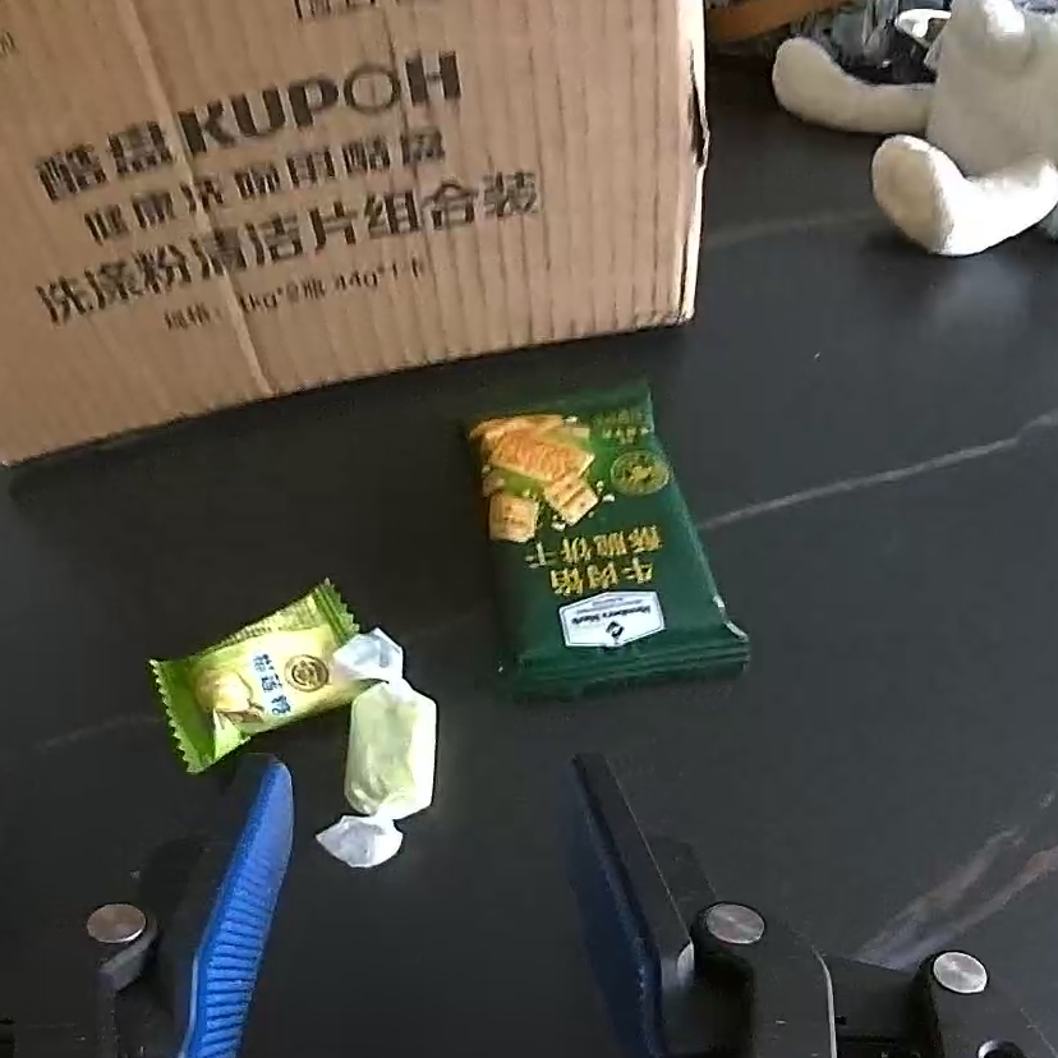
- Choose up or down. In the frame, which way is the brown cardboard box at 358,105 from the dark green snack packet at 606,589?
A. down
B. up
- B
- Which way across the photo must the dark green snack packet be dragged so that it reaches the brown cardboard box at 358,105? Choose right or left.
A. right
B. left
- B
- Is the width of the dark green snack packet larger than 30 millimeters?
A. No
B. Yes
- B
